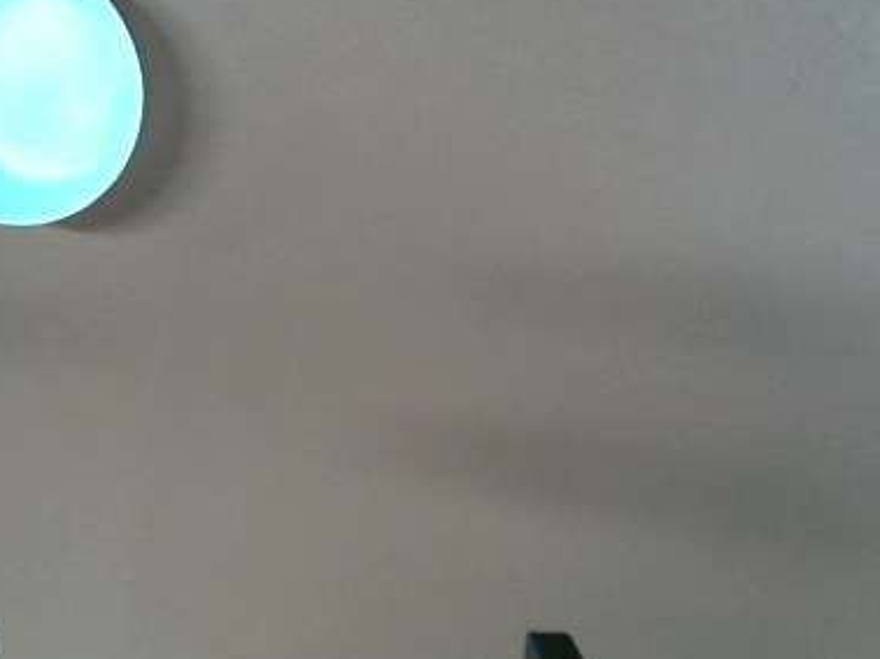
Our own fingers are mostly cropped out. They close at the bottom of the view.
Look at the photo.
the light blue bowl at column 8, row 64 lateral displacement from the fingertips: left by 14 centimetres
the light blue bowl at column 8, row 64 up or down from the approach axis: up
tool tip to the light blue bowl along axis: 28 centimetres
